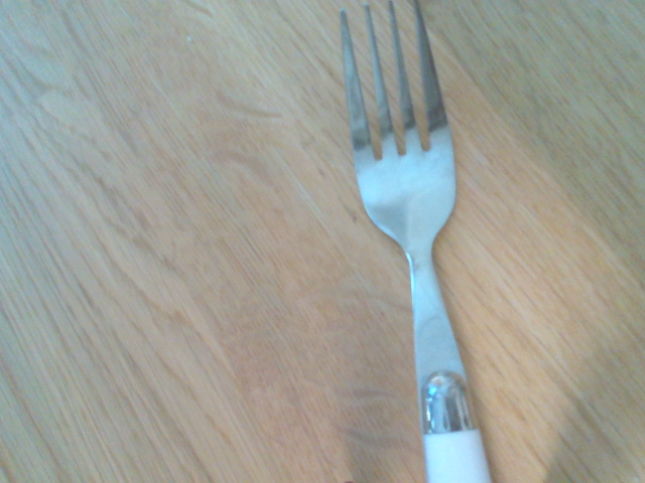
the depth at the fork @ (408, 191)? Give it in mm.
About 167 millimetres from the camera.
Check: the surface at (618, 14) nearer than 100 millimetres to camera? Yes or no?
no
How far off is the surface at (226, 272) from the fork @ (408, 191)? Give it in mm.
It's about 56 millimetres.
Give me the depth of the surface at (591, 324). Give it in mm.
153 millimetres.
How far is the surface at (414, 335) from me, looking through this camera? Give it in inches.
It's roughly 6.1 inches from the lens.
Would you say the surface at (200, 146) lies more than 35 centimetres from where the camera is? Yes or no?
no
